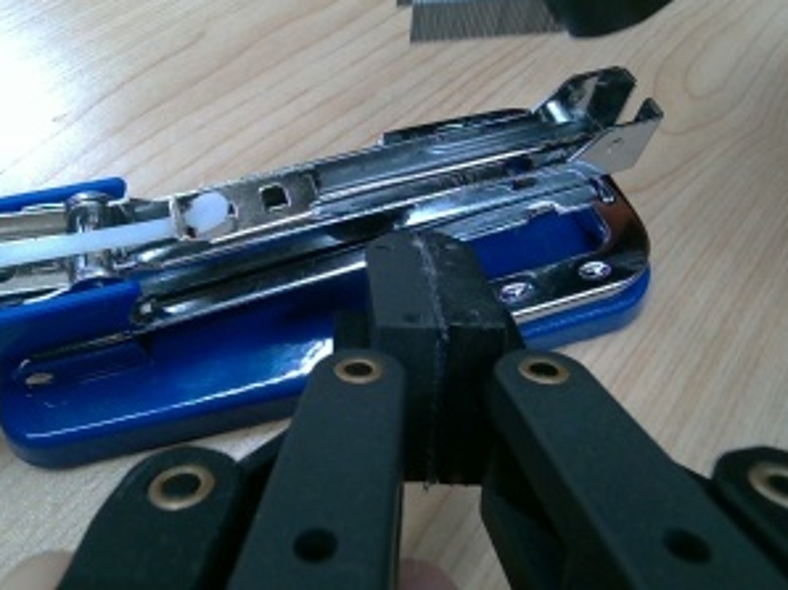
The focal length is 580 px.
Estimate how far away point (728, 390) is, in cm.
11.9
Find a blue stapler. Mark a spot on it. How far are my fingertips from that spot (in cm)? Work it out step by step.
Where the fingertips would meet: at (408, 283), depth ≈ 11.2 cm
Blue stapler: at (149, 308), depth ≈ 9.9 cm
Forward = object depth − fingertip depth = 9.9 − 11.2 = -1.3 cm
Right of the fingertips ≈ -4.6 cm
Down from the fingertips ≈ 0.4 cm
Total distance = √(forward² + right² + down²) = √((-1.3)² + (-4.6)² + 0.4²) = 4.8 cm
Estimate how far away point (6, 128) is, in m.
0.154
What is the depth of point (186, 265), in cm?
9.6
